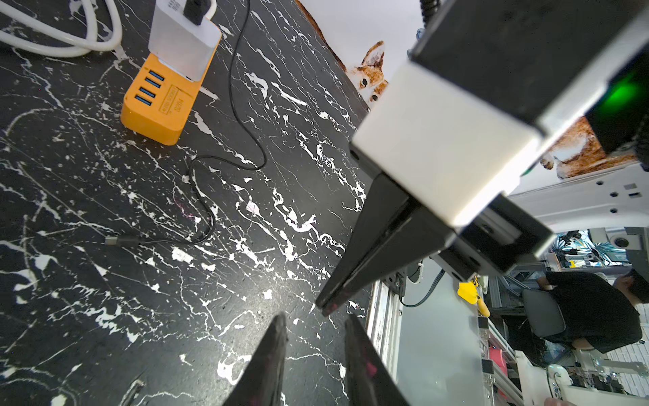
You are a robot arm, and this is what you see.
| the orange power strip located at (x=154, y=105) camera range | 21.3 centimeters |
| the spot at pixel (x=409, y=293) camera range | 48.5 centimeters |
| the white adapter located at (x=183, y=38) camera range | 20.8 centimeters |
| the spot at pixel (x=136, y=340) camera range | 18.5 centimeters |
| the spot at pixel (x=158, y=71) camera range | 22.3 centimeters |
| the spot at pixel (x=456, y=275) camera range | 14.3 centimeters |
